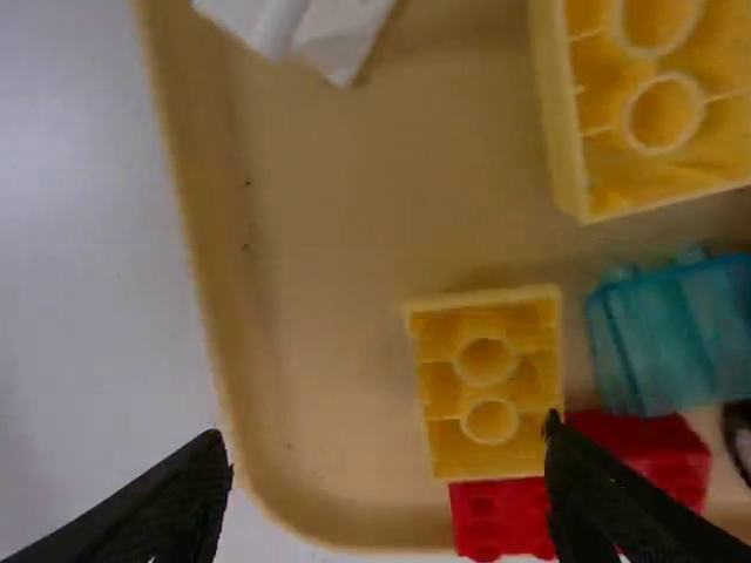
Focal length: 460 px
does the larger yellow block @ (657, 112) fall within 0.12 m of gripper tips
Yep
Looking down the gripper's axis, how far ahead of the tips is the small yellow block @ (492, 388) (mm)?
Roughly 14 mm
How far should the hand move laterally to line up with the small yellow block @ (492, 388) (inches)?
0.9 in to the right
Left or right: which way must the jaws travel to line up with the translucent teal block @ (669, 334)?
Right
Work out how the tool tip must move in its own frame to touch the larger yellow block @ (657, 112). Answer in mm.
48 mm to the right, 65 mm up, 16 mm forward
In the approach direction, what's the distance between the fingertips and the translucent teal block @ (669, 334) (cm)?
Roughly 2.0 cm
